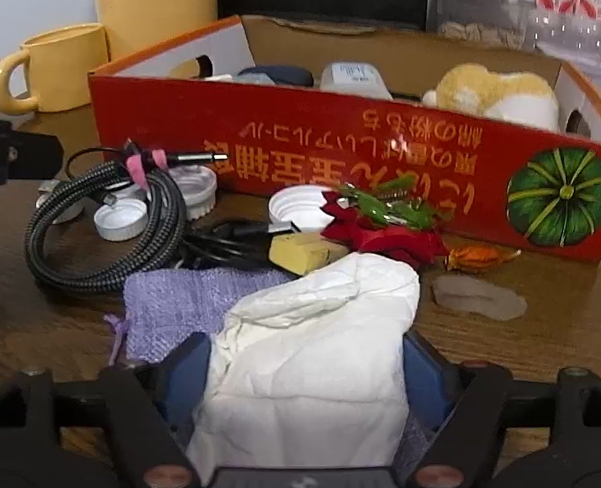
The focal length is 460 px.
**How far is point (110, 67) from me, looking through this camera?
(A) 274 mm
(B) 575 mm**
(A)

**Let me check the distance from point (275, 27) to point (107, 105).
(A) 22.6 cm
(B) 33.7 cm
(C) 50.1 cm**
(A)

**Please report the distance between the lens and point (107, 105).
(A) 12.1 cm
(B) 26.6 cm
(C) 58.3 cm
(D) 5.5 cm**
(B)

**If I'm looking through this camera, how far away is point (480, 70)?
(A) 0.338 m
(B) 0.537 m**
(A)

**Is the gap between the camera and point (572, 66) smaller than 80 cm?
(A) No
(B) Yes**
(B)

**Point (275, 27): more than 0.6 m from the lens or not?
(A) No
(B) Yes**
(A)

